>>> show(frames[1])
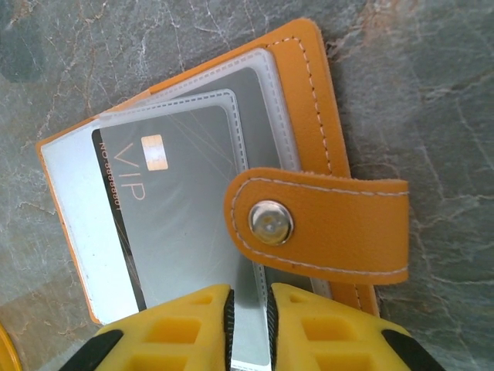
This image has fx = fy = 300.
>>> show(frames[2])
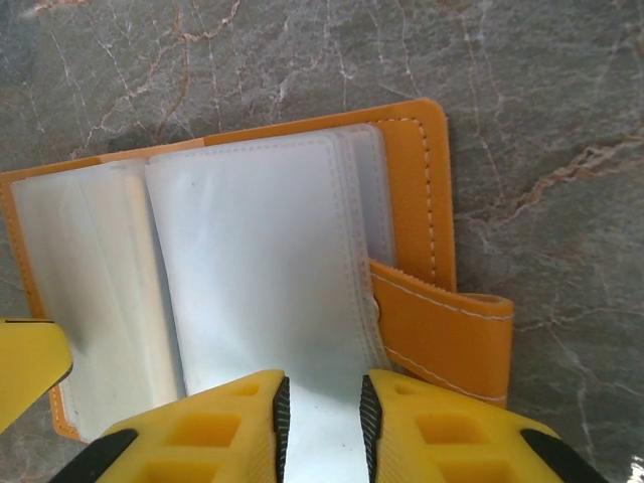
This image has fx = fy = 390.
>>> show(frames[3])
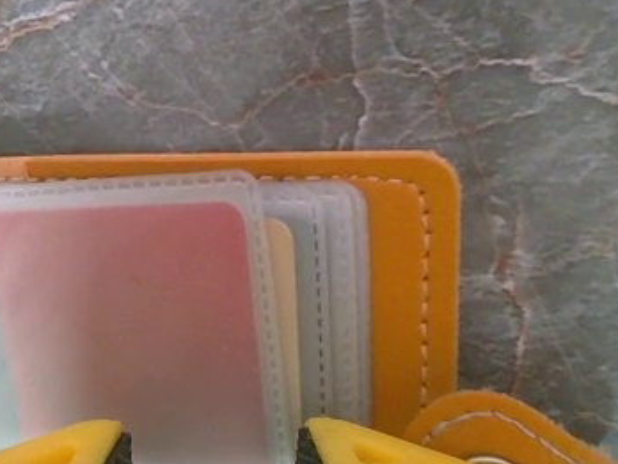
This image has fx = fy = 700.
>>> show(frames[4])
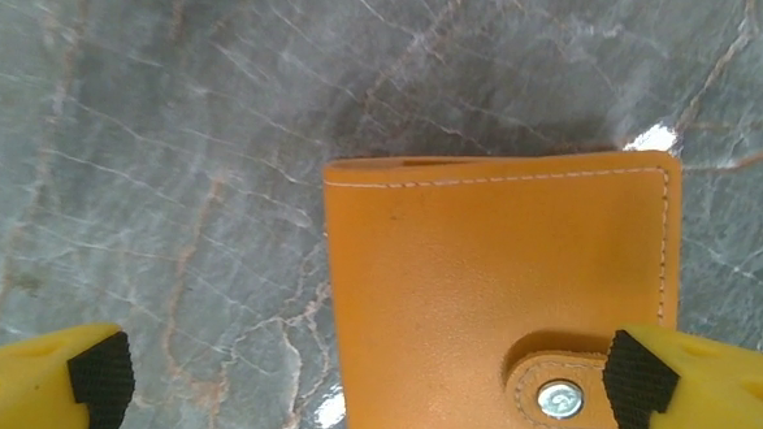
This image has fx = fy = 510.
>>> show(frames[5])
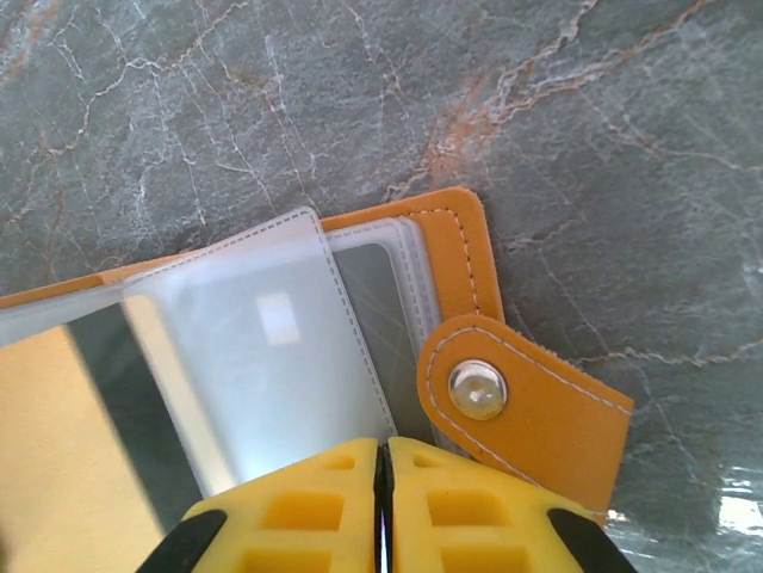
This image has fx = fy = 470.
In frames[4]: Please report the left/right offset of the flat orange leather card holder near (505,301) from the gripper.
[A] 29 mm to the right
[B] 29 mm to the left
A
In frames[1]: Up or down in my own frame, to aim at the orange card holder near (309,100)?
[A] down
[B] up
B
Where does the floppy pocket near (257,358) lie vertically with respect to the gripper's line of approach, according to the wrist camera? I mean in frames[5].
15 mm up
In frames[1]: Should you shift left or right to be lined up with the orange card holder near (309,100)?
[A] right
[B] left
A
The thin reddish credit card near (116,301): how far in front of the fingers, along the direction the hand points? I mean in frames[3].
11 mm
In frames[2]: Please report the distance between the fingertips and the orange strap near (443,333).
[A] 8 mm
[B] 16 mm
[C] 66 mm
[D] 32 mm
D
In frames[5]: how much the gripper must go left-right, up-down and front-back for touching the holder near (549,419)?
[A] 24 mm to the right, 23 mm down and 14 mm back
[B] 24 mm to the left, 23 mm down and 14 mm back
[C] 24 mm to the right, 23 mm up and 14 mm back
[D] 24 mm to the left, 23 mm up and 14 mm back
C
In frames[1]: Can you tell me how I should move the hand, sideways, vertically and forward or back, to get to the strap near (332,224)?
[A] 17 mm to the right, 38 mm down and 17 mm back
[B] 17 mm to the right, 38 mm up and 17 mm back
B
